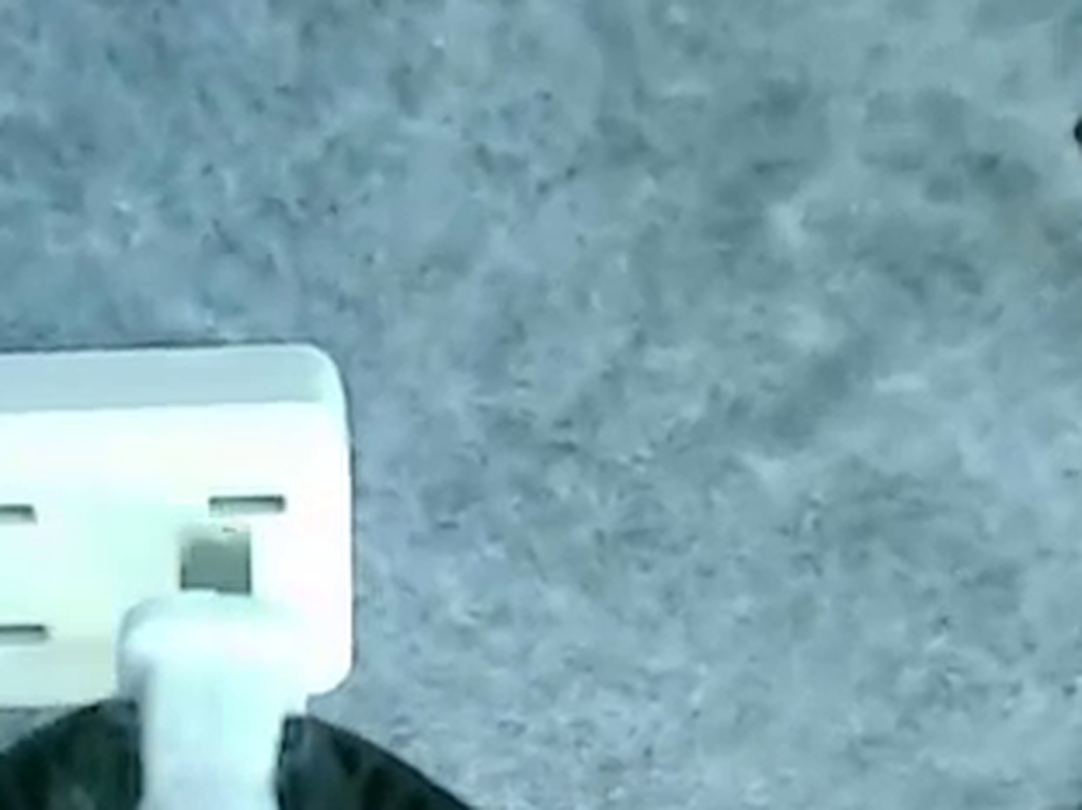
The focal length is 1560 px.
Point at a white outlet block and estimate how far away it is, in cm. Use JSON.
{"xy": [78, 554], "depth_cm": 13.7}
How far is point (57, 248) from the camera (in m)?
0.147
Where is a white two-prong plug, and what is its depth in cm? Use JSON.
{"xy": [203, 808], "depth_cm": 11.8}
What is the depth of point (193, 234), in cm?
14.6
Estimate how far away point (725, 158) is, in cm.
14.2
